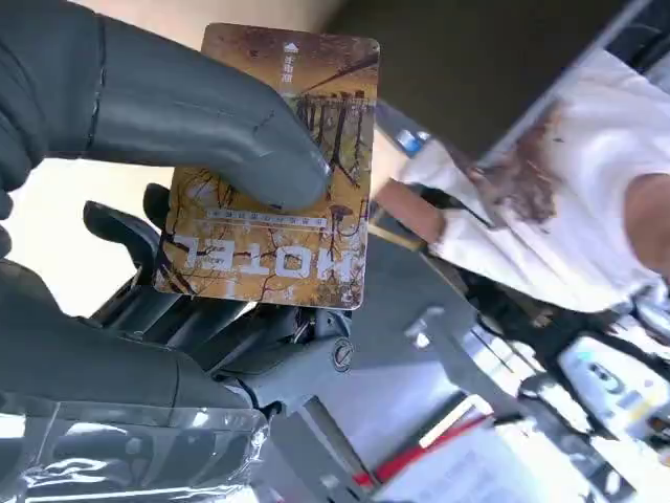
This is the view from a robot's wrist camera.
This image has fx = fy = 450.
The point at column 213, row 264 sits 0.1 meters from the camera.
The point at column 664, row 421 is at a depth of 1.6 meters.
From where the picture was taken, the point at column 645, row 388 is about 1.6 meters away.
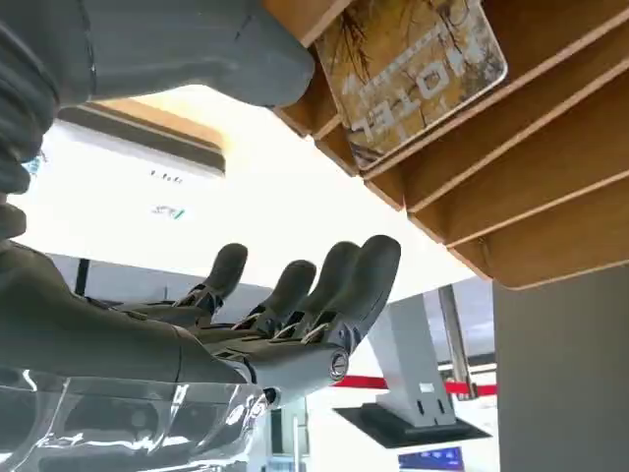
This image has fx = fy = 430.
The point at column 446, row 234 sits 0.2 meters from the camera.
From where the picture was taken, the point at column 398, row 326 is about 1.4 meters away.
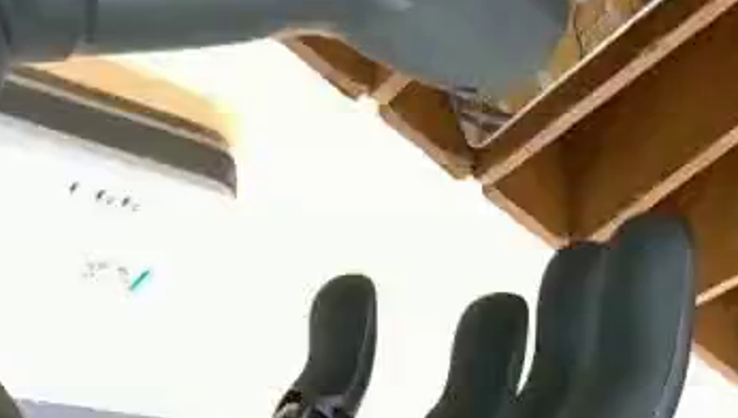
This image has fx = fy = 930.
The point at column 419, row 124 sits 0.2 meters from the camera.
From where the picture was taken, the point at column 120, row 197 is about 0.3 meters away.
